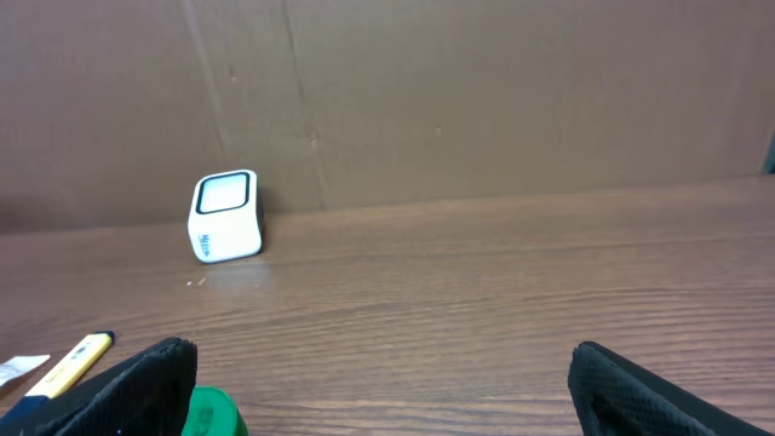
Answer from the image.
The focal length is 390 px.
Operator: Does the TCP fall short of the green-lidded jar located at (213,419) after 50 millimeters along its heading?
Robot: yep
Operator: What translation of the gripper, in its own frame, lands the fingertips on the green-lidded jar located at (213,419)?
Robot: left by 0.090 meters, down by 0.112 meters, forward by 0.070 meters
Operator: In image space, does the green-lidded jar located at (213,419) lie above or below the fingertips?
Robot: below
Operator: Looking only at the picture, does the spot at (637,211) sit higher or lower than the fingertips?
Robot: higher
